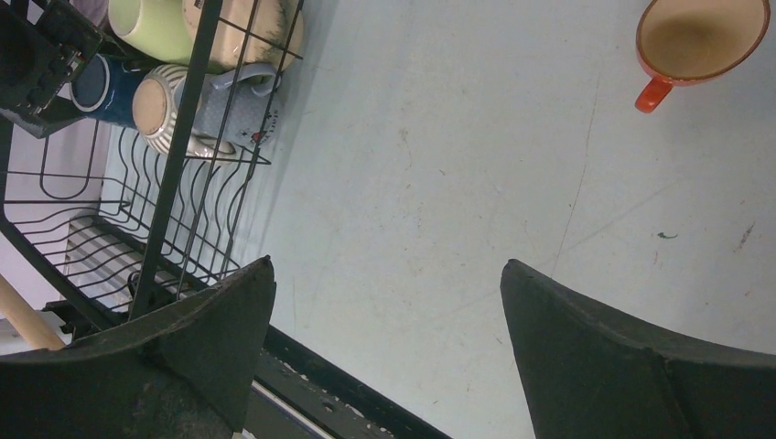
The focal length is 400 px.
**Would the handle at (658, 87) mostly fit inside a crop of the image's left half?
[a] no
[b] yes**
[a] no

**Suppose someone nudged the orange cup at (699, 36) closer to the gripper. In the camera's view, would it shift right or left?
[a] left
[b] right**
[a] left

